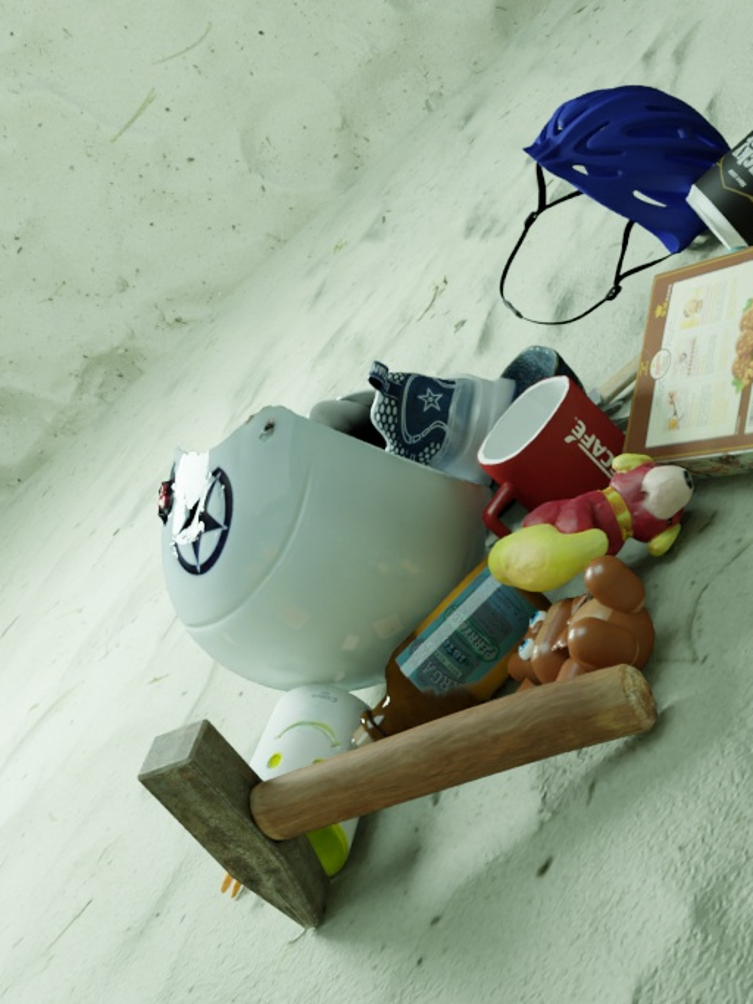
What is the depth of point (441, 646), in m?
0.86
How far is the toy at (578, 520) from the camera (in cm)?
86.1
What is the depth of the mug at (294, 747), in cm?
91.3
